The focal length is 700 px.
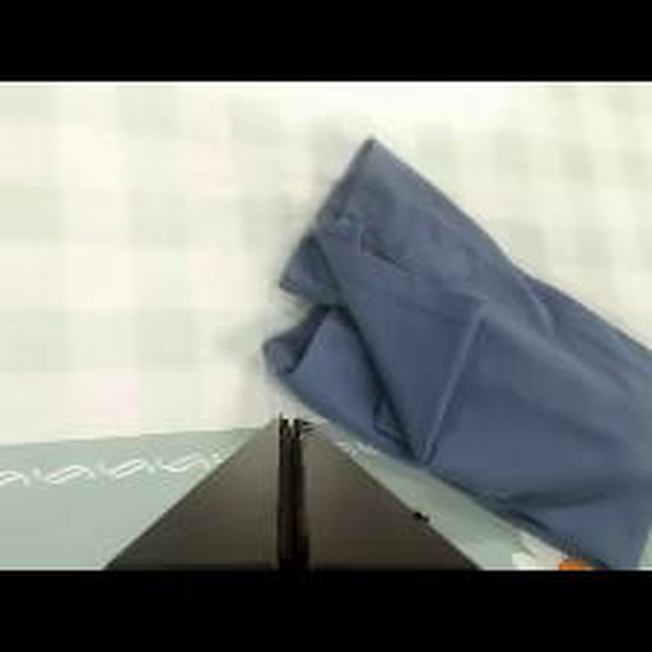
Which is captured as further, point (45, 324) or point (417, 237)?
point (417, 237)

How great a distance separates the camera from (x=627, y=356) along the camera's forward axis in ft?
1.835

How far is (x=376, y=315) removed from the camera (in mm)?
447

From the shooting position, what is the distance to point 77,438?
15.66 inches

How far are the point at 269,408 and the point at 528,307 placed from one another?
0.213 meters

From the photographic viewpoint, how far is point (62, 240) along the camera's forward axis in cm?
41.8

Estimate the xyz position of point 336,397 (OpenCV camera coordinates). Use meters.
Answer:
(0.021, 0.039, 0.455)

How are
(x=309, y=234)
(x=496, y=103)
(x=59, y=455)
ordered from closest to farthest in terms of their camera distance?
(x=59, y=455), (x=309, y=234), (x=496, y=103)

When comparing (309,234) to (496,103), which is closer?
(309,234)

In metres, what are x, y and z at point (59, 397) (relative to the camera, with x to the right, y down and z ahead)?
(-0.139, 0.034, 0.399)

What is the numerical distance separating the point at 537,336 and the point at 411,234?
119 millimetres

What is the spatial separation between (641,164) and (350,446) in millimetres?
418

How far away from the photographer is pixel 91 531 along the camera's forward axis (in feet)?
1.280

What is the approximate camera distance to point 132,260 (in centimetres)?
43.3

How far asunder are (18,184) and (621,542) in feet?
1.632

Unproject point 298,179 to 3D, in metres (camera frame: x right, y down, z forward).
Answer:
(-0.004, -0.112, 0.496)

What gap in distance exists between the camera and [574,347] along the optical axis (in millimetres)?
538

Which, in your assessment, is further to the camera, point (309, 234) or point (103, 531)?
point (309, 234)

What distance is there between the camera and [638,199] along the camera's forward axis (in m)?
0.647

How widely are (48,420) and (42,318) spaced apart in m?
0.059

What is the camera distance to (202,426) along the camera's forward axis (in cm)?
42.9

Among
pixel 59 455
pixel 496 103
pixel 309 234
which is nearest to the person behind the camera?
pixel 59 455

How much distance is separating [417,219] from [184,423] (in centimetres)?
22.0
